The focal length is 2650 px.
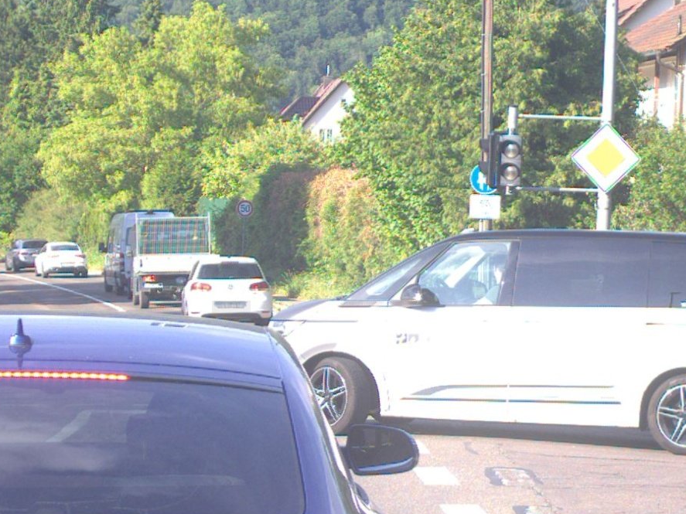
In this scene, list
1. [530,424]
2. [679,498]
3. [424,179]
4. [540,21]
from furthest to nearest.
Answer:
[424,179], [540,21], [530,424], [679,498]

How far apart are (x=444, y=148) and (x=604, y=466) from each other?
108 ft

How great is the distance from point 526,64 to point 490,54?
980 millimetres

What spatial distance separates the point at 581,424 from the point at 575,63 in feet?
104

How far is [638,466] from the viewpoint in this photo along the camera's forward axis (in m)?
20.6

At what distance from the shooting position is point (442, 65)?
54052mm

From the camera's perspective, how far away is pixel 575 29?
5327 cm

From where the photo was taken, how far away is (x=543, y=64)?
5265 cm

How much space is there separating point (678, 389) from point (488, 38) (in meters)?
31.3

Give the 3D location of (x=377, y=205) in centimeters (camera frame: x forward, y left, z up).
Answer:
(6993, -90, 134)

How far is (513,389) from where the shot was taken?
74.7 ft

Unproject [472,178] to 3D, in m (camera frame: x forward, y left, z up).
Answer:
(52.86, -2.57, 1.54)

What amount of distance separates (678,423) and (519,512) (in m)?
6.54

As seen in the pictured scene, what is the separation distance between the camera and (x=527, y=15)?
5328 cm

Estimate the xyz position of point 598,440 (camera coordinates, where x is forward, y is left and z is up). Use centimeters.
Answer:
(2329, -225, -161)

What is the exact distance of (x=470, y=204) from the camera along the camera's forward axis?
52684 millimetres

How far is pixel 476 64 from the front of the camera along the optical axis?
53604 mm

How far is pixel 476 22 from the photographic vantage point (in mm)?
54282

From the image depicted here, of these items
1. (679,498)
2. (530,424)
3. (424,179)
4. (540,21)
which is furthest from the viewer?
(424,179)

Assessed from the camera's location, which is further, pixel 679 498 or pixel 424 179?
pixel 424 179

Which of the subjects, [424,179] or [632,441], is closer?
[632,441]

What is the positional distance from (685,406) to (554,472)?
353cm

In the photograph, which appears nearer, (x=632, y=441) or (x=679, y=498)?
(x=679, y=498)
